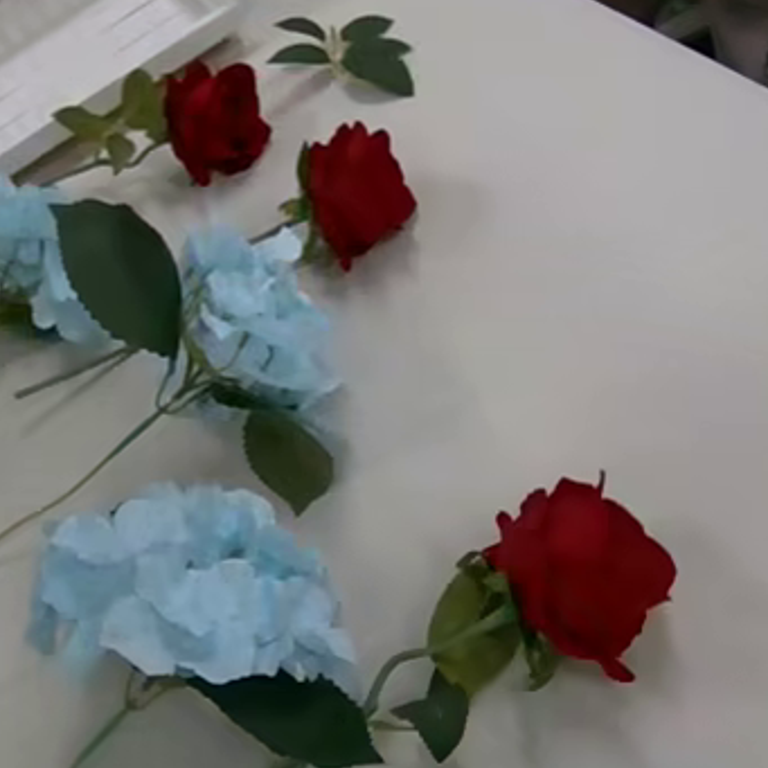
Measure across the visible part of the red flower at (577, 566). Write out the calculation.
True size ~ 7.2 cm
Endpoints: (523, 504), (637, 634)
Size in pixels = sqrt((637 - 523)**2 + (634 - 504)**2) = 173 px
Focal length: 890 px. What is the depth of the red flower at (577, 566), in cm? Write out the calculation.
Distance from the camera = focal length * true size / size in pixels = 890 * 7.2 / 173 = 37.0 cm
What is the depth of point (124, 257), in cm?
48.0
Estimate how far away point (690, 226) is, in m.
0.504
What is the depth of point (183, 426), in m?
0.570
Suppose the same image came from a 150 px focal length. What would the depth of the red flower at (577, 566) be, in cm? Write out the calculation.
Distance from the camera = focal length * true size / size in pixels = 150 * 7.2 / 173 = 6.2 cm
